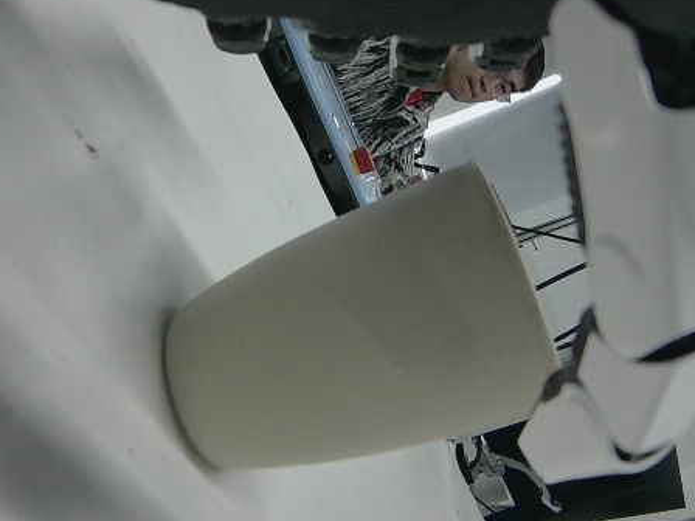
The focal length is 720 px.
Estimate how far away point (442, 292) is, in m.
0.165
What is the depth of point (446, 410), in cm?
17.3
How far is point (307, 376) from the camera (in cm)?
17.8
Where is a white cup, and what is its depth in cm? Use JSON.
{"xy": [387, 332], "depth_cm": 16.9}
